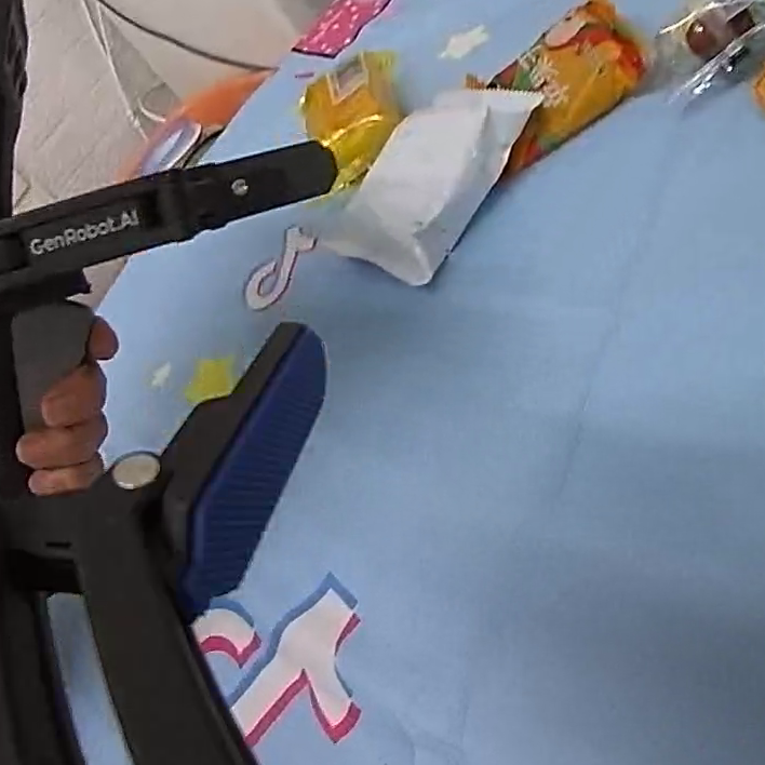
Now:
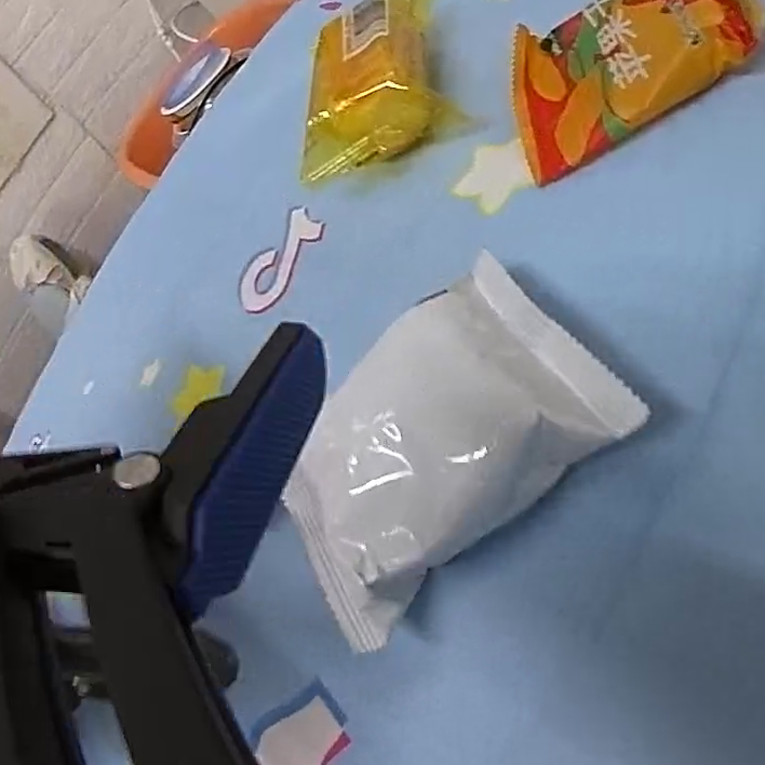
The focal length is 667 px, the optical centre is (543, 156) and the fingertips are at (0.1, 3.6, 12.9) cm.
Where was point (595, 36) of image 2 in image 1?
[528, 76]
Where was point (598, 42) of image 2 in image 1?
[530, 80]
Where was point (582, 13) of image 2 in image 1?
[518, 61]
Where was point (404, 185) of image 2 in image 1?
[381, 202]
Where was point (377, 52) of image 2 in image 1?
[362, 95]
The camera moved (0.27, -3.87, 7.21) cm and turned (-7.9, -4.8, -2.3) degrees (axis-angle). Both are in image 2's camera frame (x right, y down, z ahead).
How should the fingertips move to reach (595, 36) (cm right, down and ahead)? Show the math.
Same point in image 1: (528, 76)
Lens distortion: small
With the camera's turn undone = (528, 76) rotated by (7.9, 4.8, 2.3) degrees = (590, -19)
Parallax in y = -19 - 36 = -55 px
Pixels from centre = -19 - 156 = -175 px
Depth = (focal length × move down - pixels from centre × move ahead) / parallax = (667 × (-3.87) - (-175) × 7.21) / (-55) = (-2581.29 - (-1261.75)) / (-55) = -1319.54 / (-55) = 24.0 cm
Right of the camera = (x - centre x) × depth / focal length = (595 - 543) × 24.0 / 667 = 1.9 cm
Down from the camera = (y - centre y) × depth / focal length = (36 - 156) × 24.0 / 667 = -4.3 cm
Offset = (right, down, depth) - fingertips = (1.9, -4.3, 24.0) - (0.1, 3.6, 12.9) = (1.8, -7.9, 11.1) cm
Between the fingers? no
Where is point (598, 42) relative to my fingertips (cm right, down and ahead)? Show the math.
Same point in image 1: (530, 80)
Lens distortion: small
With the camera's turn undone = (530, 80) rotated by (7.9, 4.8, 2.3) degrees = (591, -15)
Parallax in y = -15 - 42 = -57 px
Pixels from centre = -15 - 156 = -171 px
Depth = (focal length × move down - pixels from centre × move ahead) / parallax = (667 × (-3.87) - (-171) × 7.21) / (-57) = (-2581.29 - (-1232.91)) / (-57) = -1348.38 / (-57) = 23.7 cm
Right of the camera = (x - centre x) × depth / focal length = (598 - 543) × 23.7 / 667 = 2.0 cm
Down from the camera = (y - centre y) × depth / focal length = (42 - 156) × 23.7 / 667 = -4.1 cm
Offset = (right, down, depth) - fingertips = (2.0, -4.1, 23.7) - (0.1, 3.6, 12.9) = (1.9, -7.7, 10.8) cm
Between the fingers? no
